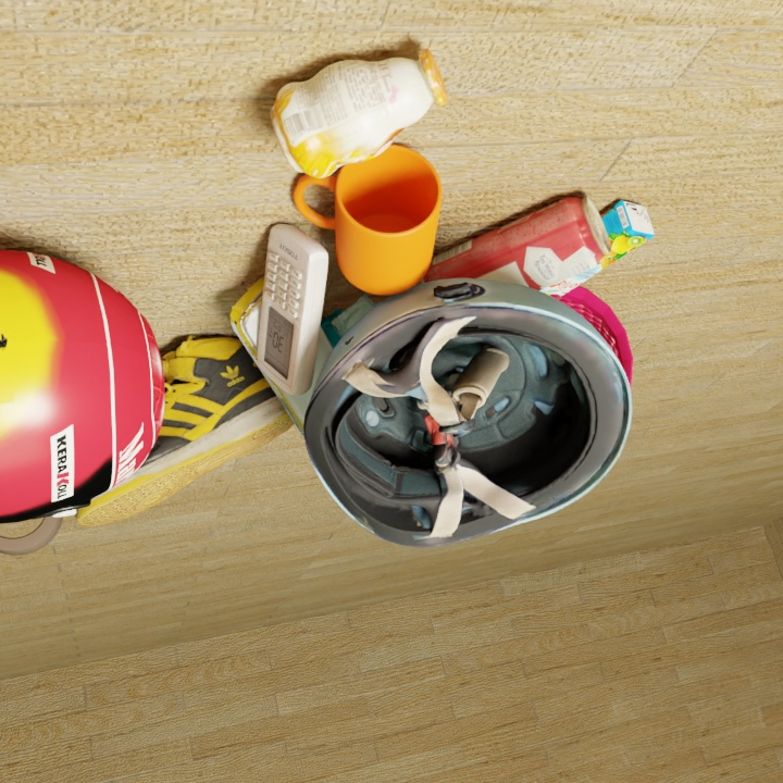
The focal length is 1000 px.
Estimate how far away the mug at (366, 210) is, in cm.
76.2
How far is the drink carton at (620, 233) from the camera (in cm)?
94.5
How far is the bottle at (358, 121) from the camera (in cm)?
63.5
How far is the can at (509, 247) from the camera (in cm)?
89.4
